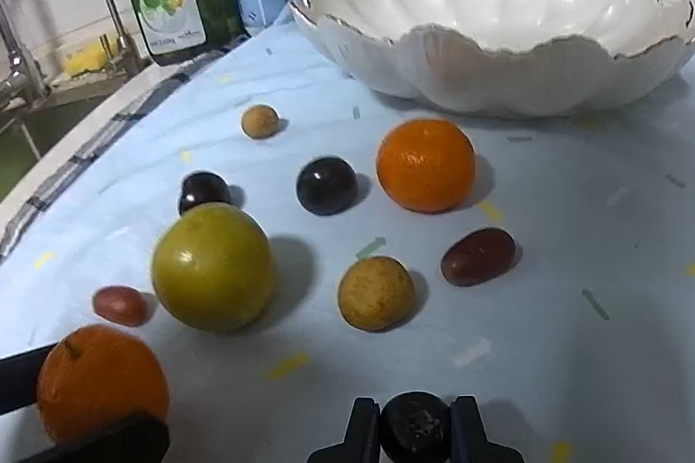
| width of the small dark plum at (327, 184) (inches) | 1.1 |
| nearer the camera, the small dark plum at (327, 184) or the green dish-soap bottle | small dark plum |
